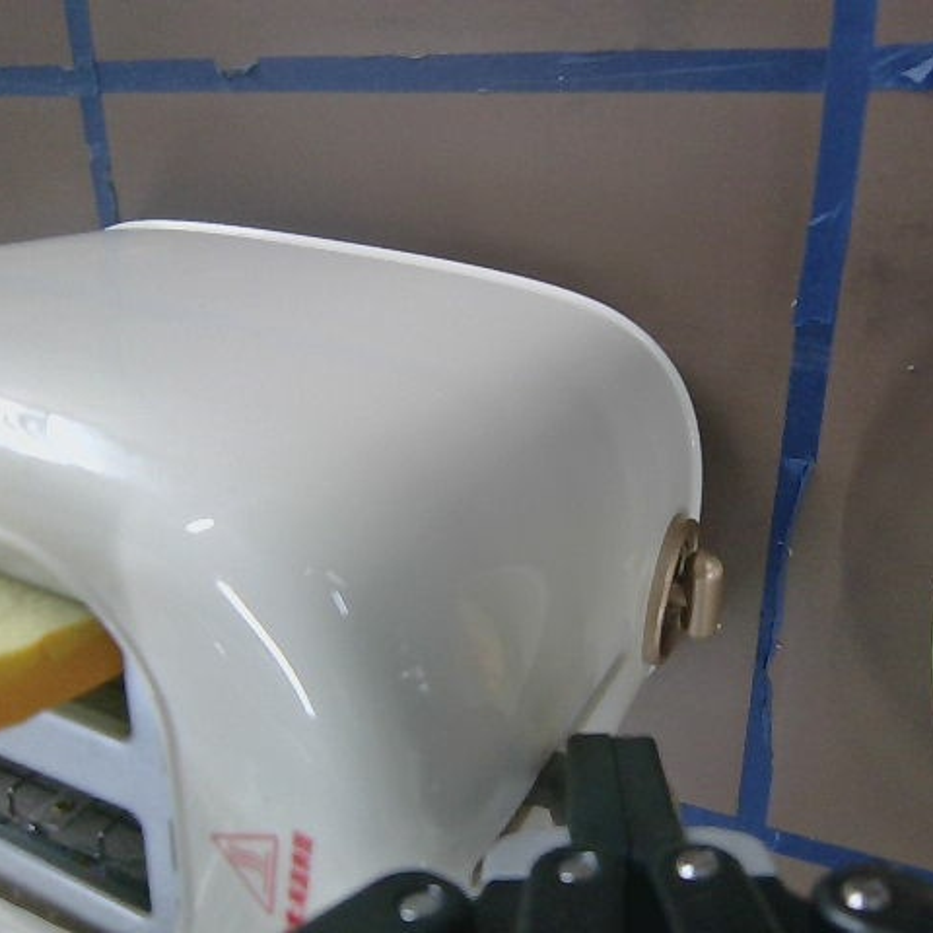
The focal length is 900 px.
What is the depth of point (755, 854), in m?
0.119
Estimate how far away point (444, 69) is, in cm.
25.3
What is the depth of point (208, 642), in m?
0.129
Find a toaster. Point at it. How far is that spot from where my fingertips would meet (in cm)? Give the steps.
Where the fingertips would meet: at (612, 798), depth ~ 16.0 cm
Toaster: at (366, 496), depth ~ 13.9 cm
Forward = object depth - fingertip depth = 13.9 - 16.0 = -2.1 cm
Right of the fingertips ~ -4.0 cm
Down from the fingertips ~ -5.4 cm
Straight-line distance = sqrt(forward**2 + right**2 + down**2) = sqrt((-2.1)**2 + (-4.0)**2 + (-5.4)**2) = 7.0 cm
